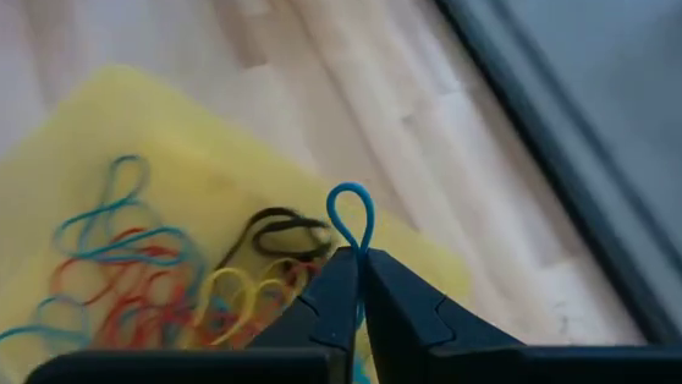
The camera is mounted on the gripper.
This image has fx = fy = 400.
depth of point (23, 278) = 238mm
distance from camera to point (454, 329) = 64mm
farther from viewpoint point (425, 73) vs point (270, 223) = point (425, 73)
measured depth of point (480, 328) = 65mm
point (344, 151) z-depth = 322mm
point (115, 65) range from camera = 309mm
Distance (point (270, 223), point (454, 329)) = 221mm
est. distance point (480, 328) to point (23, 278) = 282mm
